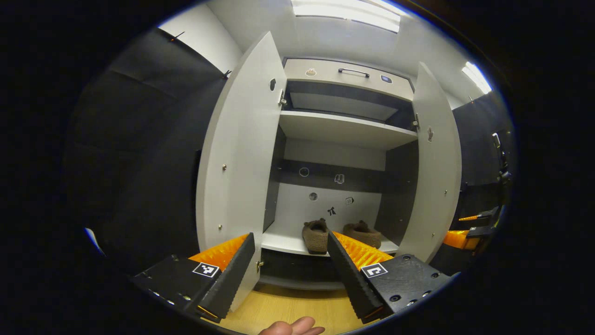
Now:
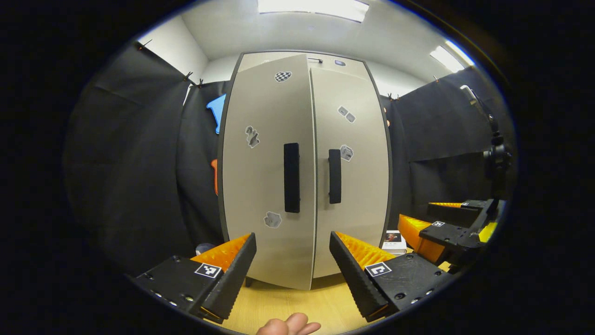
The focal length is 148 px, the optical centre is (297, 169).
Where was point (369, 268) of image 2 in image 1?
on the gripper
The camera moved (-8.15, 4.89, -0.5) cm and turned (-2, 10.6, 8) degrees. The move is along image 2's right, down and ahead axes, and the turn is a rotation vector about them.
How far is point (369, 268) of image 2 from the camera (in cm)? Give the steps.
Same point in image 1: it moves with the camera, so can't triangulate
Estimated depth ≈ 6.2 cm
